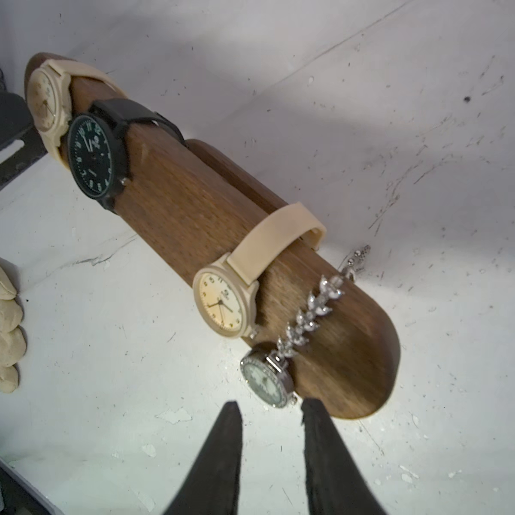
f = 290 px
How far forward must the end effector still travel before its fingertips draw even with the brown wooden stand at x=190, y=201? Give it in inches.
2.6
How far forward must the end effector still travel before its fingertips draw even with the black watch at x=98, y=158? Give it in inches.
3.3
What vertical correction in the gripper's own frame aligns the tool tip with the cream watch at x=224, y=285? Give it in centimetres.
up: 2.3
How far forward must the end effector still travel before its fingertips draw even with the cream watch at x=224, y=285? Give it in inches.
1.5
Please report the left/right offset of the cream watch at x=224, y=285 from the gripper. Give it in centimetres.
left: 1.9
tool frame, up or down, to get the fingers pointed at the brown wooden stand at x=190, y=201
up
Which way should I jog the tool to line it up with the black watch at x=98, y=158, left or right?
left
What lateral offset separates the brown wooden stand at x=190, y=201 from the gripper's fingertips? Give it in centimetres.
left: 3.8
